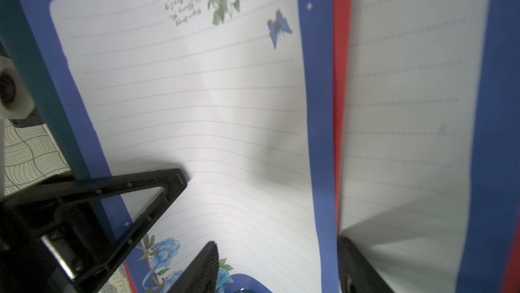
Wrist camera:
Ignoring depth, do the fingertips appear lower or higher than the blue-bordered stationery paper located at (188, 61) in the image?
Lower.
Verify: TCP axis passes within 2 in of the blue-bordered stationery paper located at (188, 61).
No.
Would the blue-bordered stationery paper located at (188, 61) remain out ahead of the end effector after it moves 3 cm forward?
Yes.
